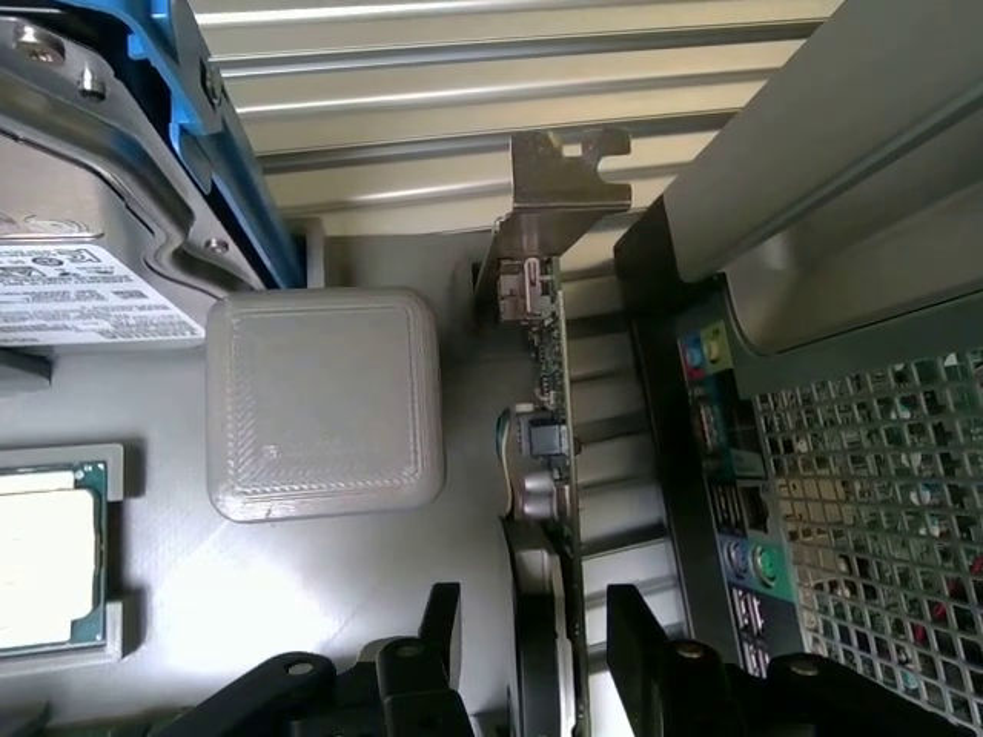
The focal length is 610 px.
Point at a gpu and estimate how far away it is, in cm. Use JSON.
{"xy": [559, 384], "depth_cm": 13.3}
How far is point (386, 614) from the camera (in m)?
0.201
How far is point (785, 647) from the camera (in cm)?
17.9
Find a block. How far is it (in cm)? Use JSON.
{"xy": [323, 407], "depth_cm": 7.1}
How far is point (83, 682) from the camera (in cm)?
18.3
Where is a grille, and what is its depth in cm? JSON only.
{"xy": [877, 507], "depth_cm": 13.7}
